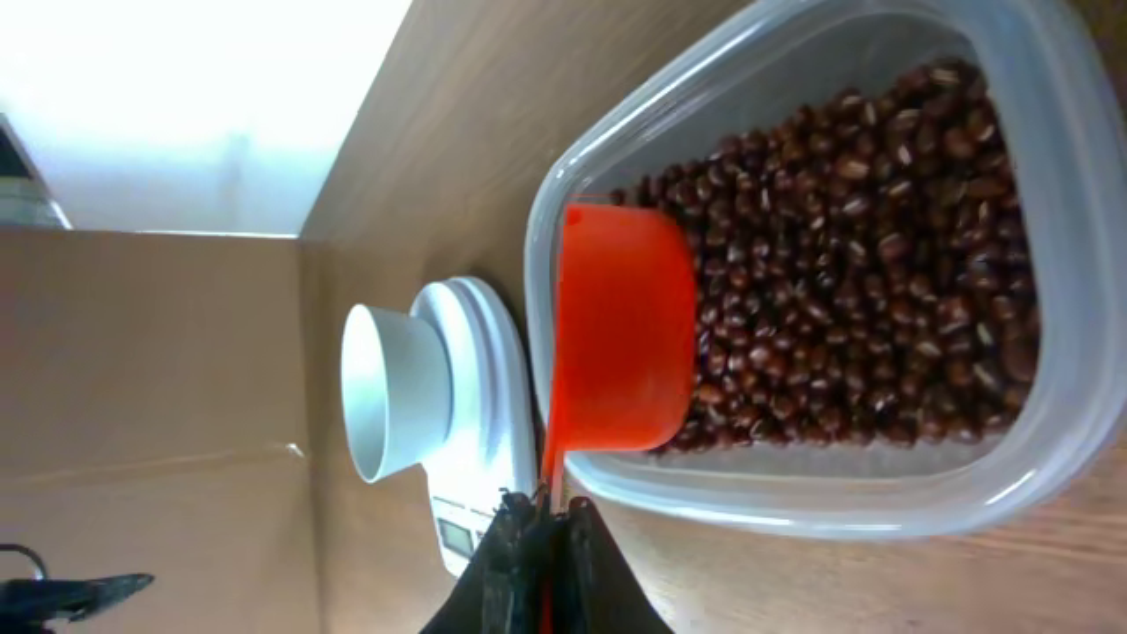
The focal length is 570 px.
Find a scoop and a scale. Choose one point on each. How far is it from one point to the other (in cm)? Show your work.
Scoop: at (627, 287), depth ≈ 12.6 cm
Scale: at (467, 437), depth ≈ 36.2 cm
Offset in the image plane ≈ 11.0 cm
Depth offset = 36.2 − 12.6 = 23.6 cm
Straight-line distance = √(offset in the image plane² + depth offset²) = √(11.0² + 23.6²) = 26.0 cm
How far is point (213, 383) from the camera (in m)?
1.03
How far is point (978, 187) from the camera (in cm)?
12.6
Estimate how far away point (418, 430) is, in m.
0.35
